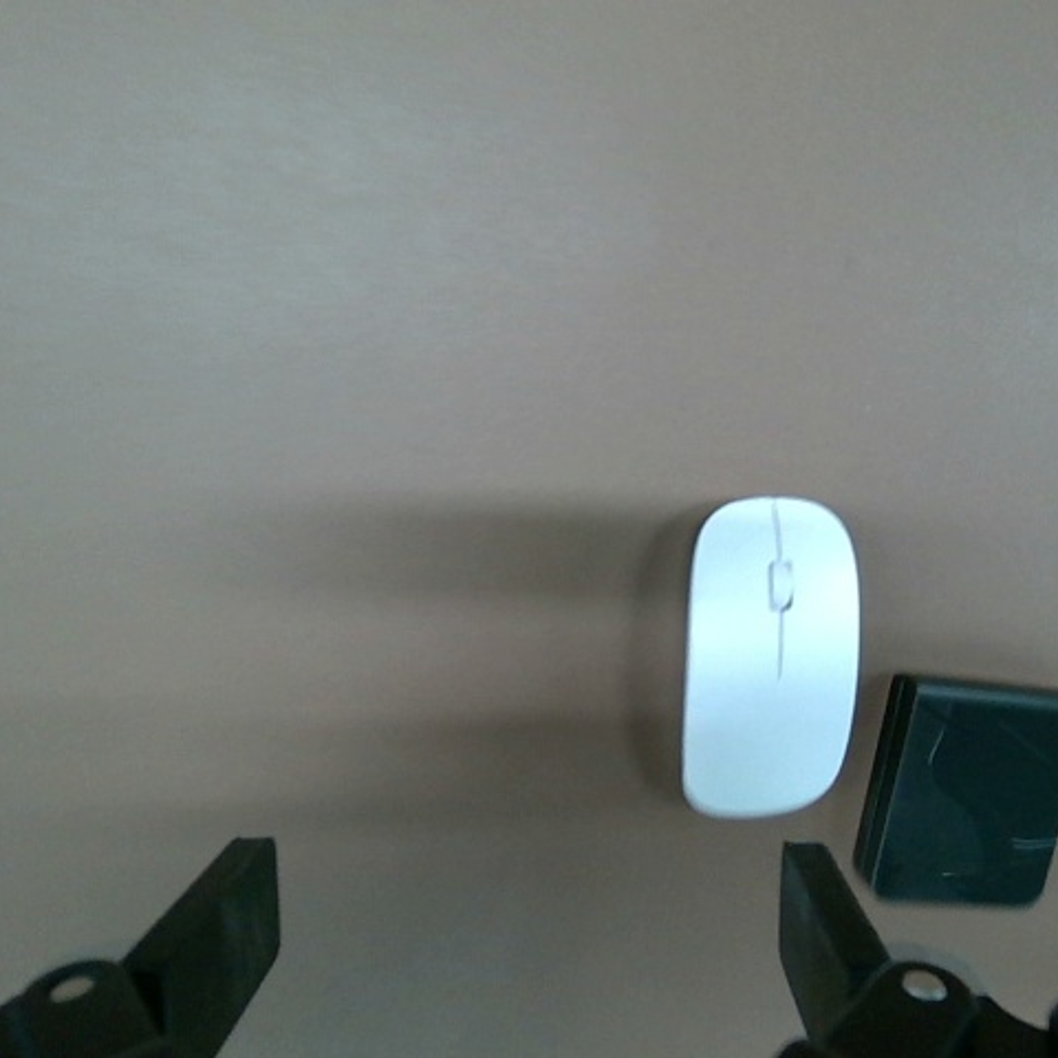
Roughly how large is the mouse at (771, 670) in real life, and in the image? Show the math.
True size: about 11.2 cm
Opposite edges: (765, 814), (780, 497)
Apparent size = sqrt((780 - 765)^2 + (814 - 497)^2) = 317 px
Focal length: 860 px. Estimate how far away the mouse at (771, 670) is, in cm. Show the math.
Depth = focal length * true size / apparent size = 860 * 11.2 / 317 = 30.4 cm
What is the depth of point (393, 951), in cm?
30.7
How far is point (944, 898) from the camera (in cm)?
32.0
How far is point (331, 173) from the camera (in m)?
0.255
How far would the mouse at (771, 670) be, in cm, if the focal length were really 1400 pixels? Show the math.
Depth = focal length * true size / apparent size = 1400 * 11.2 / 317 = 49.5 cm
